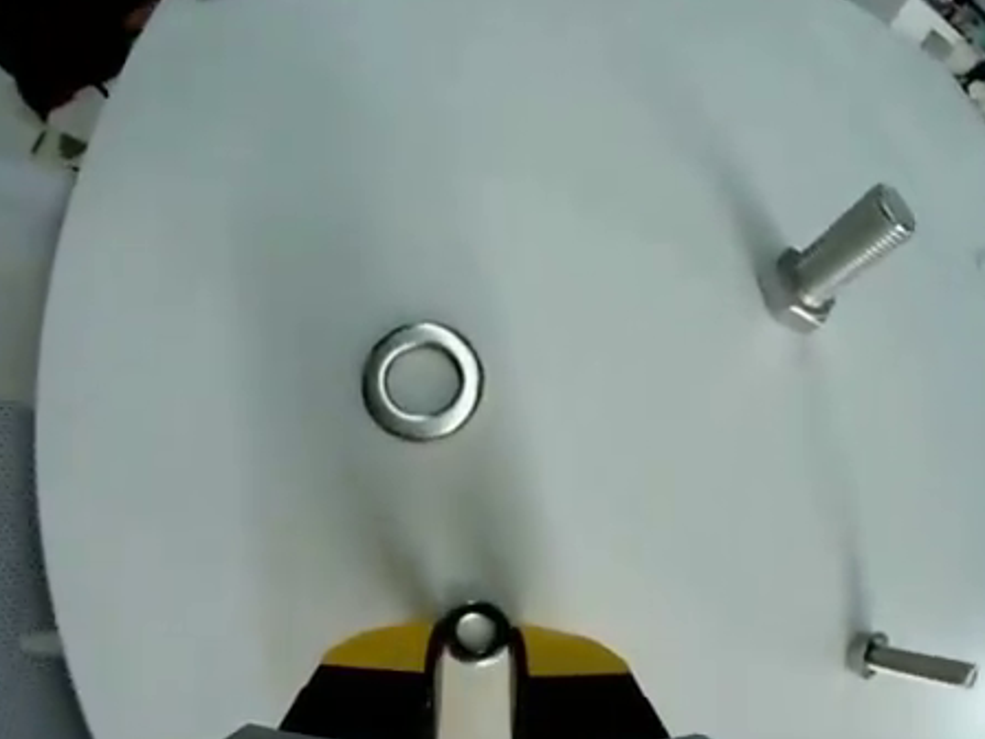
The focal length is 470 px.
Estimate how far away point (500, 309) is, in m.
0.139
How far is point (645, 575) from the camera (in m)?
0.122
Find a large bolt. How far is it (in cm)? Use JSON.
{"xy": [801, 284], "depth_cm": 12.3}
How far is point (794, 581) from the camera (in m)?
0.120
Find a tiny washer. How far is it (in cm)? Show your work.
Pixel: (405, 425)
Endpoints: (363, 381), (482, 381)
Apparent size = 482 - 363 = 119 px
Real size ~ 3.4 cm
Distance = focal length * real size / apparent size = 470 * 3.4 / 119 = 13.4 cm
